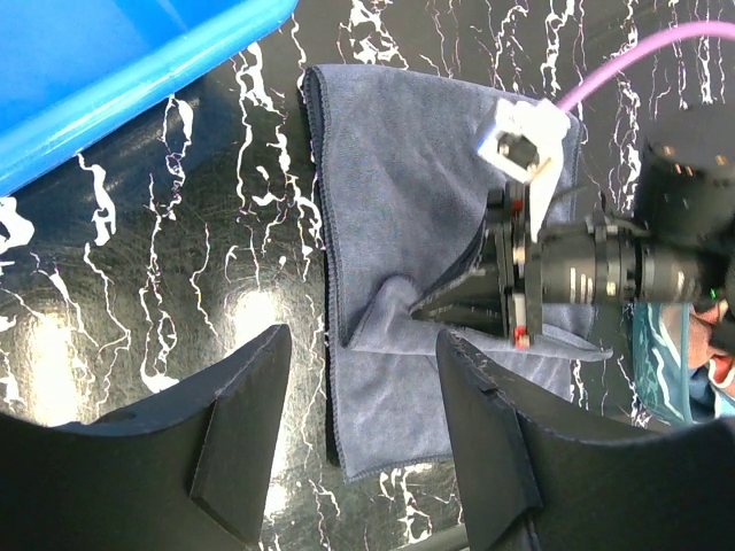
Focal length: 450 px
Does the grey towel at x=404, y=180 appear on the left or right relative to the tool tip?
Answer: right
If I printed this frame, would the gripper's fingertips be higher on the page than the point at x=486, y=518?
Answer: yes
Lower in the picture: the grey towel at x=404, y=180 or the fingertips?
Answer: the fingertips
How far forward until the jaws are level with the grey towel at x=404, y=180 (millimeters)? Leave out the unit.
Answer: 237
